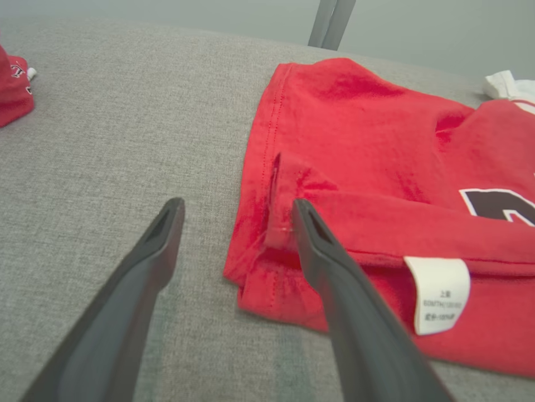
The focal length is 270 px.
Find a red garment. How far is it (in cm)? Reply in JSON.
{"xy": [367, 147], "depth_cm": 18.5}
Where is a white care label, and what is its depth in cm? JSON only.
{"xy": [442, 277], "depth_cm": 10.8}
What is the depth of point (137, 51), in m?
0.253
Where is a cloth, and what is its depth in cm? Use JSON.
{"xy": [501, 85], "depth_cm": 25.7}
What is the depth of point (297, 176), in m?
0.137
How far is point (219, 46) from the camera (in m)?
0.285
